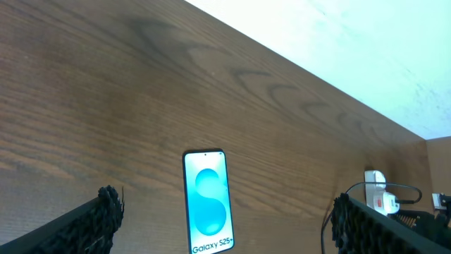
Prompt: how far is the phone in front of gripper along the direction its pointing
Report lengths in centimeters.
Response: 20.9 centimeters

Prompt: Give me the side offset to the phone, measured from the fingertips. Report lengths in centimeters.
Response: Left 3.1 centimeters

